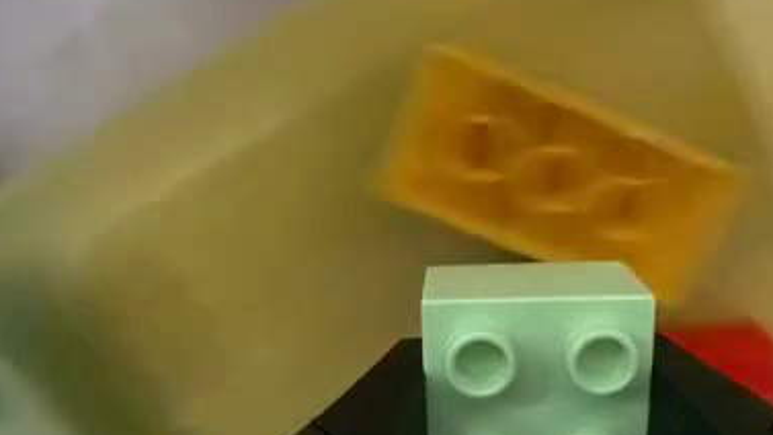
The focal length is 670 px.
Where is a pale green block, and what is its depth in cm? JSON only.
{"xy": [540, 327], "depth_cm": 8.7}
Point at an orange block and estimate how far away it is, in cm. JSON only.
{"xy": [548, 177], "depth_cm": 13.5}
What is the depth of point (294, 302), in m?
0.169
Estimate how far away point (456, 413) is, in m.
0.090
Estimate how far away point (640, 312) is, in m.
0.087
